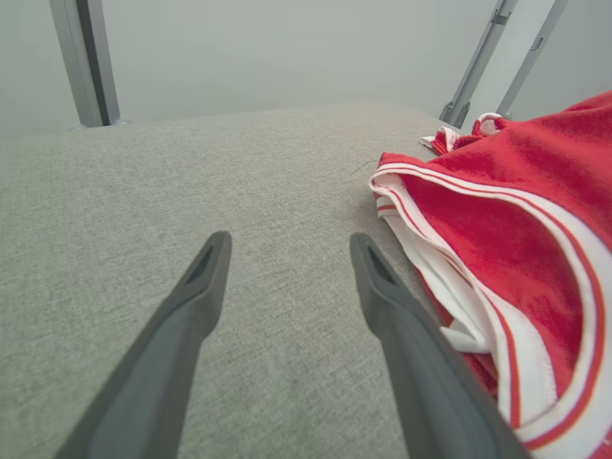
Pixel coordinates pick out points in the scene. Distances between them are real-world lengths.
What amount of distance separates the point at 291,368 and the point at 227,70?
23.51 inches

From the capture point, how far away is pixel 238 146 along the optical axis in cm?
26.8

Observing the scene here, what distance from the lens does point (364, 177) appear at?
0.258 m

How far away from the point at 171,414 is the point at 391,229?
0.166m

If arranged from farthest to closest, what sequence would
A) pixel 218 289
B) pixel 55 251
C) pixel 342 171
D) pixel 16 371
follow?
pixel 342 171
pixel 55 251
pixel 16 371
pixel 218 289

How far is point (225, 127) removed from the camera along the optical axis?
0.301 metres

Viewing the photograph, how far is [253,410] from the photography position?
0.384ft

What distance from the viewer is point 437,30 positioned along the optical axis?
78.3 cm

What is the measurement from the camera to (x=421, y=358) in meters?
0.066

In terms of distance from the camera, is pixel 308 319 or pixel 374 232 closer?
pixel 308 319

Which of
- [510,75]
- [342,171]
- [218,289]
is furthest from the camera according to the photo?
[510,75]

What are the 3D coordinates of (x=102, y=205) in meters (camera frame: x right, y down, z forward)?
(-0.122, -0.015, 0.184)

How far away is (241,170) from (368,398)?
174 mm

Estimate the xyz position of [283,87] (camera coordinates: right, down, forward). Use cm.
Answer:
(-4.7, -31.1, 66.5)

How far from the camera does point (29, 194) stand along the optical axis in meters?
0.183

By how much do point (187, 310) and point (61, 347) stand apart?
0.087 metres

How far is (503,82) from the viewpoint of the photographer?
96.3 cm

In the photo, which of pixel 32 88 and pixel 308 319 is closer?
pixel 308 319

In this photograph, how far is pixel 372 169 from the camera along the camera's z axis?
0.273 meters

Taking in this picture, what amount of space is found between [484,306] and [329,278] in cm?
7.5

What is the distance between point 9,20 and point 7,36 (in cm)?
2.0

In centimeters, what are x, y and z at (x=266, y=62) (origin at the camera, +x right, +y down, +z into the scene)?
(-7.7, -33.7, 61.2)

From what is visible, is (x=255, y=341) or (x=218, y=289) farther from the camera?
(x=255, y=341)
